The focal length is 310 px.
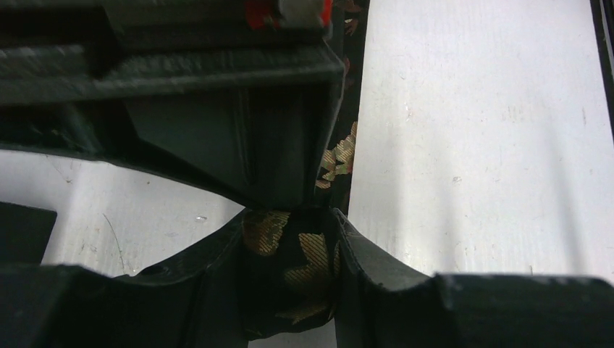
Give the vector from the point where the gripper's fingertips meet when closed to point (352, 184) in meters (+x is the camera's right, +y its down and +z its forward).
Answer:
(0.030, -0.014, 0.011)

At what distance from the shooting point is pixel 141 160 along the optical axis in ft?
0.272

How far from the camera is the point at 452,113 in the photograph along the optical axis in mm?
174

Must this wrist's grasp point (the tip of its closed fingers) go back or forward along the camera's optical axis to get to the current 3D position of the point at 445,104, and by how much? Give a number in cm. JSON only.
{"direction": "forward", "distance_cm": 2.5}

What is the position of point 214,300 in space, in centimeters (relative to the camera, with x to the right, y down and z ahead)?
(-2.2, 3.0, 7.5)

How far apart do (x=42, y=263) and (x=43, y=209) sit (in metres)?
0.025

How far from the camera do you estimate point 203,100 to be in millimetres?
72

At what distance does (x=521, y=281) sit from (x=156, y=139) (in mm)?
80

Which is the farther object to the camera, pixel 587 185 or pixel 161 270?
pixel 587 185

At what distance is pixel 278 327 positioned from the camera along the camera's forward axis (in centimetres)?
12.2

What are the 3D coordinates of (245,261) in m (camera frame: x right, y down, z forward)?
(-0.021, 0.029, 0.110)

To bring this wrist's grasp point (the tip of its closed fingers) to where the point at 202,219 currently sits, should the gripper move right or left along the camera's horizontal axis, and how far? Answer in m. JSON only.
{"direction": "left", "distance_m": 0.045}

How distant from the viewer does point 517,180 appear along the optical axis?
0.548 ft

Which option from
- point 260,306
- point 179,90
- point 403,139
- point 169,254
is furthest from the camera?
point 403,139

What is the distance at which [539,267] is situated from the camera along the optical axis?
0.514 ft

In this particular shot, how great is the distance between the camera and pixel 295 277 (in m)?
0.115

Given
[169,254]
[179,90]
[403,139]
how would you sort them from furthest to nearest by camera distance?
[403,139] → [169,254] → [179,90]

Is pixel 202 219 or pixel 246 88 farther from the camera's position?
pixel 202 219

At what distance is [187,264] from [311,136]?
0.048 meters

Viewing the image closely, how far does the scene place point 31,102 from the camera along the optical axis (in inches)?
2.33

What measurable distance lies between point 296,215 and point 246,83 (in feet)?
0.224

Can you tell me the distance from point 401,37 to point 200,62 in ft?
0.509

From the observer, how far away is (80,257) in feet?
0.475

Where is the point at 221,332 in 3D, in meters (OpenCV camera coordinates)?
(-0.022, 0.041, 0.082)

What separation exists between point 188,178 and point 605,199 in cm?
21.1

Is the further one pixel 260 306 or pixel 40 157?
pixel 40 157

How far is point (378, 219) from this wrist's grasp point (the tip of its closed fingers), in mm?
43
